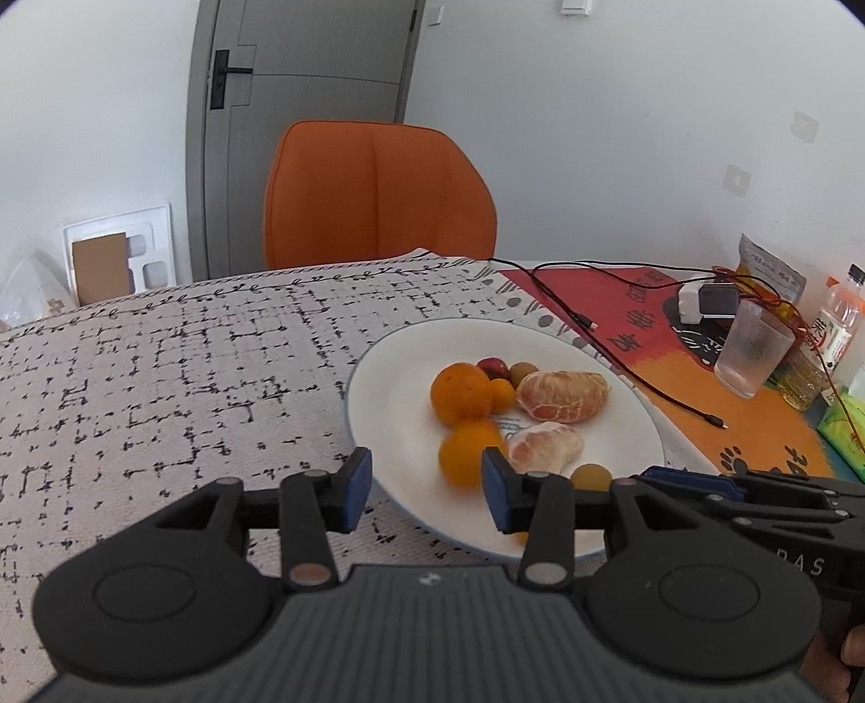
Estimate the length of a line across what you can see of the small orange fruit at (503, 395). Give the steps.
Physical span ≈ 2.3 cm
Edge pixels: (502, 378), (504, 412)
Span in pixels = √((504 − 502)² + (412 − 378)²) = 34 px
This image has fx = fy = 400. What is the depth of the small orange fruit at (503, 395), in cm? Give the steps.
Distance = focal length × physical span ÷ span in pixels = 400 × 2.3 ÷ 34 = 27.1 cm
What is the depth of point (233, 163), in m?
1.252
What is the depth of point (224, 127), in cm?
115.3
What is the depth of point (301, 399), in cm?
26.3
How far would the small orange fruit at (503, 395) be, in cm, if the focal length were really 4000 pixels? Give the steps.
Distance = focal length × physical span ÷ span in pixels = 4000 × 2.3 ÷ 34 = 270.6 cm
